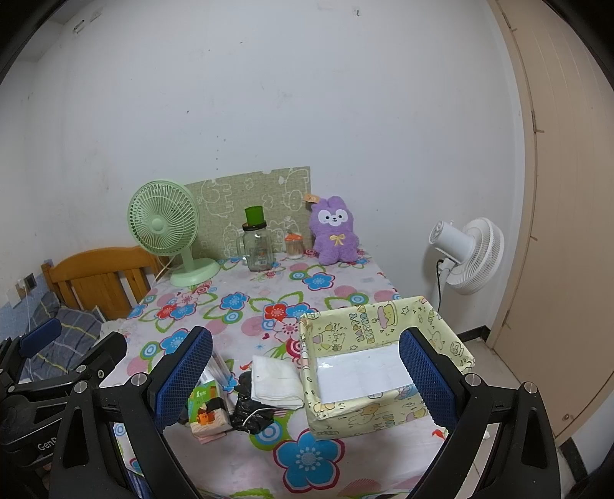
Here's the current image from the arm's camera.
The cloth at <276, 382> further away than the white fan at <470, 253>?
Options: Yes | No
No
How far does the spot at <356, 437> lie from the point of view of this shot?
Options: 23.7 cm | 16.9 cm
23.7 cm
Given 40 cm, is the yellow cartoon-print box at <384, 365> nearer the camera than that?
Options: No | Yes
Yes
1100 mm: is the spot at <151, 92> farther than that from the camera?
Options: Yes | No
No
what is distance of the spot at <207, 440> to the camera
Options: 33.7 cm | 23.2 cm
23.2 cm
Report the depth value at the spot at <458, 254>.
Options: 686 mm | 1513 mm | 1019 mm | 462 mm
686 mm
